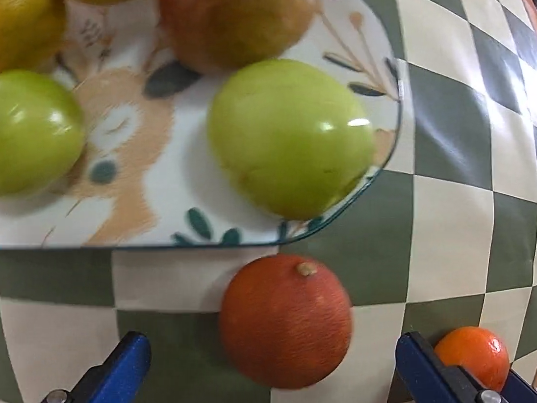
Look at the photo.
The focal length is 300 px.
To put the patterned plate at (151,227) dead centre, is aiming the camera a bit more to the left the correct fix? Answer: yes
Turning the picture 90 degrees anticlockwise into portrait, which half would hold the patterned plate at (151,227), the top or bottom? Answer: bottom
